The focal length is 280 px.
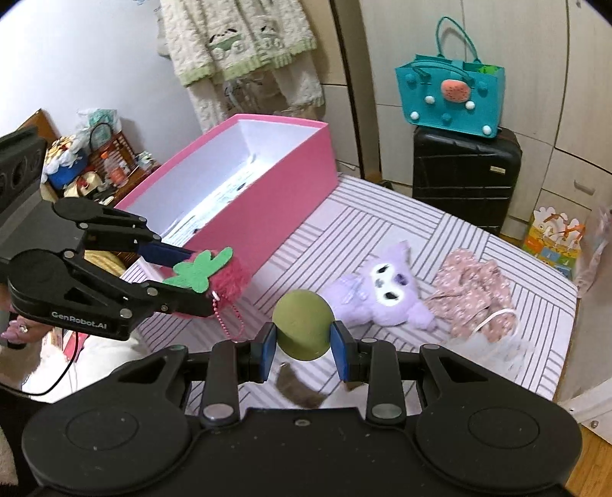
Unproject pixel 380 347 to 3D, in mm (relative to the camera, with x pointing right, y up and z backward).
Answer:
(27, -28, -93)

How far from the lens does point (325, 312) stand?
0.145m

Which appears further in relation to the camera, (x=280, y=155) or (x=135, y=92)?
(x=135, y=92)

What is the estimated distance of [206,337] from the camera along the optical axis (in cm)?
31.8

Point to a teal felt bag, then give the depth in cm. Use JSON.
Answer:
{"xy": [451, 95], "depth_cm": 57.9}

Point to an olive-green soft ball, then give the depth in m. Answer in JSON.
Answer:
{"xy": [302, 324], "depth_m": 0.142}

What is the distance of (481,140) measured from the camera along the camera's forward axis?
64.8 centimetres

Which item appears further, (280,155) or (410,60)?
(410,60)

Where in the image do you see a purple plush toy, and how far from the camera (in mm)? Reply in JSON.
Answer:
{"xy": [382, 290], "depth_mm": 265}

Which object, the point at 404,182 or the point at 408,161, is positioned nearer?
the point at 408,161

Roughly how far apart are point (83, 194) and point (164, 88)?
0.709 m

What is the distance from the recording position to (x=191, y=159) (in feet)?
1.395

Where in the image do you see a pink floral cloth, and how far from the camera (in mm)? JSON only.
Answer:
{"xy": [474, 294], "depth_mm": 240}

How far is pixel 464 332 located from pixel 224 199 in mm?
413

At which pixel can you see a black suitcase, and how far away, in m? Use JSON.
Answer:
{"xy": [464, 176], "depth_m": 0.735}

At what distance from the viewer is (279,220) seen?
355 mm

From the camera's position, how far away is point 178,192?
43.3 cm

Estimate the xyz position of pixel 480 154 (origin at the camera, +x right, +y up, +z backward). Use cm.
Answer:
(51.3, 31.6, -65.2)

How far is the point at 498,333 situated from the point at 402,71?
29.13 inches

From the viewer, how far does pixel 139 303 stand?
149 mm

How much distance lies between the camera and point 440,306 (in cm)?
25.5

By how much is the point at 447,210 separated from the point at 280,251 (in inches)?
28.85
